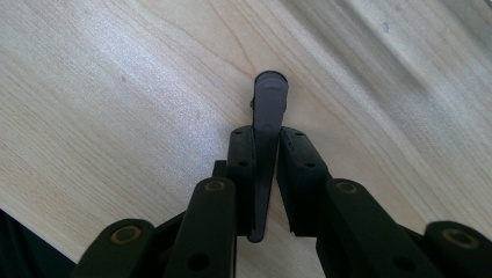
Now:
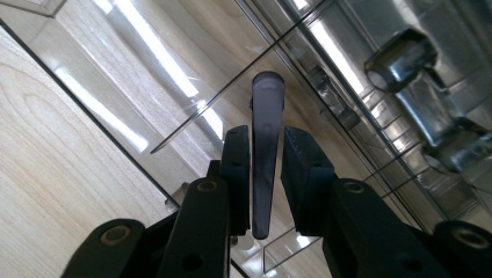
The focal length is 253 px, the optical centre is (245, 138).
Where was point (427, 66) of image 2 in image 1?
moved
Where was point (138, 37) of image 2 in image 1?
out of view
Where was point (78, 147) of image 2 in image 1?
out of view
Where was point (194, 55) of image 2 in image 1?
out of view
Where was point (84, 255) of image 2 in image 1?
on the gripper
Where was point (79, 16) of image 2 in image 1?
out of view
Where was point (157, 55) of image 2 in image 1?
out of view
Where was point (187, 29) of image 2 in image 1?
out of view
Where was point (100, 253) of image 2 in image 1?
on the gripper
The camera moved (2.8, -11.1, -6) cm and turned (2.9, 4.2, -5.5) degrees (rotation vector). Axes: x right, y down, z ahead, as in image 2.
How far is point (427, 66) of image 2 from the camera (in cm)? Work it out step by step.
Match in image 1: it moved, so can't triangulate
Estimated depth ~ 5.5 cm
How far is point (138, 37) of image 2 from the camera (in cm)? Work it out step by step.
Match in image 1: out of view, so can't triangulate
Estimated depth ~ 13.7 cm
